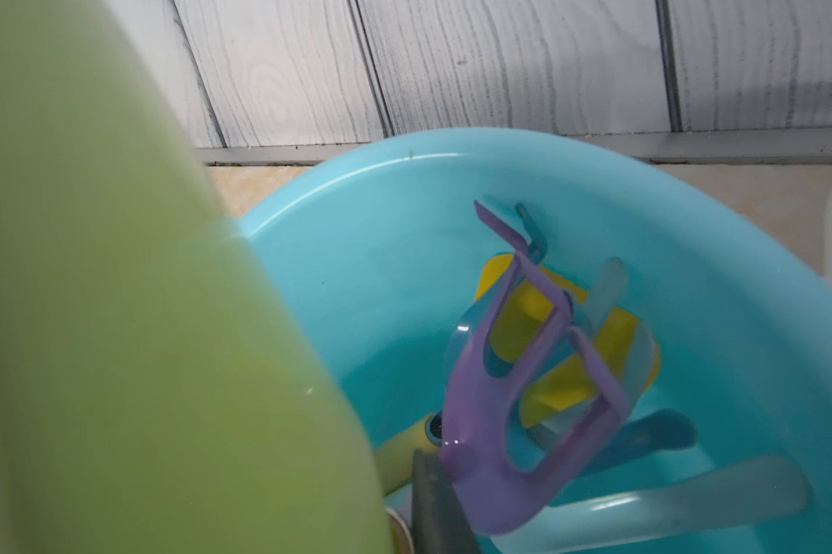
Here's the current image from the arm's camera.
1. Give me the side offset to the light-blue bucket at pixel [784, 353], measured from the fingertips. Use mm.
Right 92 millimeters
2. what's the forward distance to the light-blue bucket from the fingertips along the tool axis
Use mm.
6 millimeters
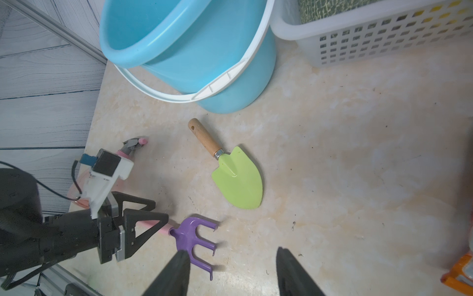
3. Give me the side offset to the yellow scoop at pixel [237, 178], measured from the fingertips. Use mm.
Right 5 millimeters
4. what's the forward distance to the yellow scoop from the fingertips along the tool axis
Use mm.
165 millimeters
